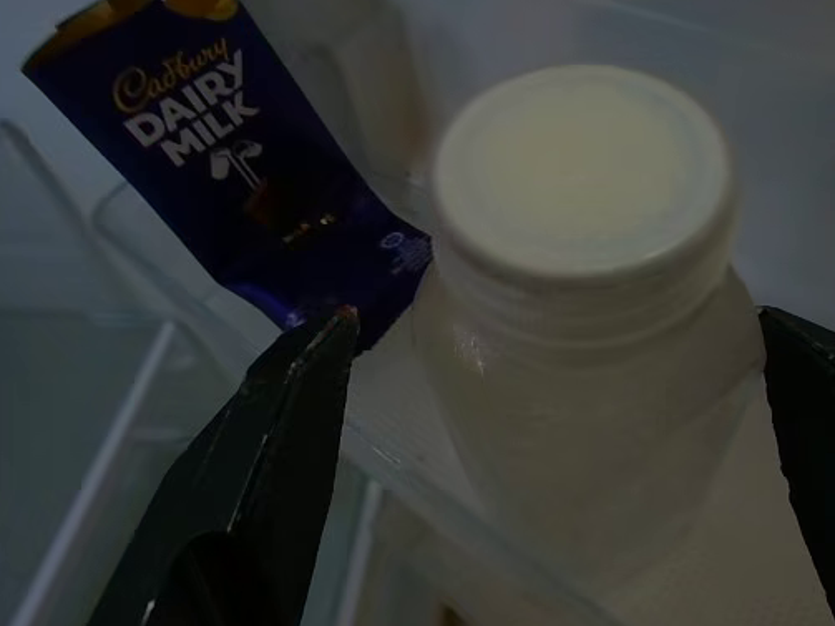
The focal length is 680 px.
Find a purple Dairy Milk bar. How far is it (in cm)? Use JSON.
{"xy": [171, 83], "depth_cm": 15.1}
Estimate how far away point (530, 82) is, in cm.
9.9
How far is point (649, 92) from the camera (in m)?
0.091
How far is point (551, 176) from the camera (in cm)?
8.6
